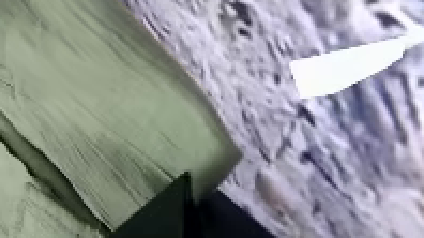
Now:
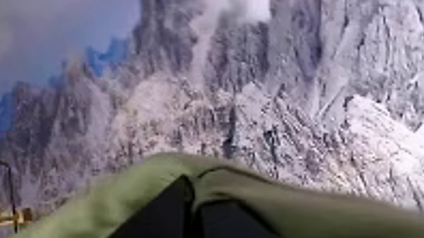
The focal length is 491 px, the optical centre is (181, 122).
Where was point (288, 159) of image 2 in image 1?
out of view
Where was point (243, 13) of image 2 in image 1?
out of view
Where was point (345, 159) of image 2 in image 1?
out of view
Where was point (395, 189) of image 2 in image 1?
out of view
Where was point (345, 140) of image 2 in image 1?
out of view
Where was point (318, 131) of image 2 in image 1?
out of view
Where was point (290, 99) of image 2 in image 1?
out of view
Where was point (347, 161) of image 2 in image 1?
out of view
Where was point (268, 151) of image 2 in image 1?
out of view
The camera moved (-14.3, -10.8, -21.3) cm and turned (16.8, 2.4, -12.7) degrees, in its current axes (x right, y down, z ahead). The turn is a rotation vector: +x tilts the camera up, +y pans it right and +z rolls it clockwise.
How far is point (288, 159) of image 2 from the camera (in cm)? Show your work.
Same point in image 1: out of view, so can't triangulate
Depth ≈ 44.4 cm
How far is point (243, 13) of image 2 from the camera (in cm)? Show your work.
Same point in image 1: out of view, so can't triangulate
Depth ≈ 49.7 cm
